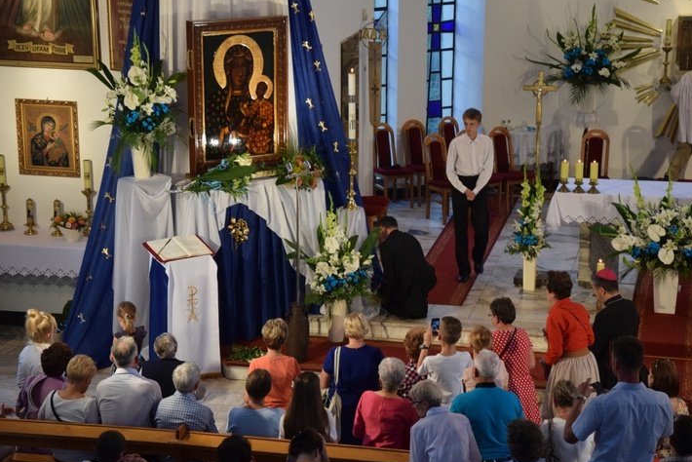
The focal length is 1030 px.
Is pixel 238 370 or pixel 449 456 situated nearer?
pixel 449 456

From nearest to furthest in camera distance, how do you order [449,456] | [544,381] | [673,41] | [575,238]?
[449,456] → [544,381] → [575,238] → [673,41]

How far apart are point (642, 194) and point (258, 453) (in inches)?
230

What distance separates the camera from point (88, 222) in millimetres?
9679

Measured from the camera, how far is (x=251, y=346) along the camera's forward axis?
889 centimetres

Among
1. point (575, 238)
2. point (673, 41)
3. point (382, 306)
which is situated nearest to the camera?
point (382, 306)

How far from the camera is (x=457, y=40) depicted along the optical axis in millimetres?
15631

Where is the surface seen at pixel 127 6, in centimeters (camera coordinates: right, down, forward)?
(-199, -204, 935)

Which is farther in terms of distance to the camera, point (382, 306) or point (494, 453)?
point (382, 306)

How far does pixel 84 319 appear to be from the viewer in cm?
882

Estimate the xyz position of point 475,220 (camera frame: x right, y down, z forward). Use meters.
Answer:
(1.28, -0.10, 10.23)

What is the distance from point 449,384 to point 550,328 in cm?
99

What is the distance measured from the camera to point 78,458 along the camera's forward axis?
568 cm

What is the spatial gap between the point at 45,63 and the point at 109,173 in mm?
1596

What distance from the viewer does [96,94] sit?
960 centimetres

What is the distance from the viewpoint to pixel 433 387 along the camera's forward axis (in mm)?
5019

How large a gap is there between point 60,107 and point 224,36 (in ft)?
6.47

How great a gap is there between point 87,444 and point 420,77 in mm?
10318

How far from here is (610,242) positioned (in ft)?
32.2

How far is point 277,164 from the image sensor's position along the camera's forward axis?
9.19m

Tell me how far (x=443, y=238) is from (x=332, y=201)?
9.98 feet

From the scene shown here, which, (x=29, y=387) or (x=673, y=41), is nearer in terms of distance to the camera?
(x=29, y=387)

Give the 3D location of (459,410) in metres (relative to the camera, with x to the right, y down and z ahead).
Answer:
(0.59, 0.93, 5.33)
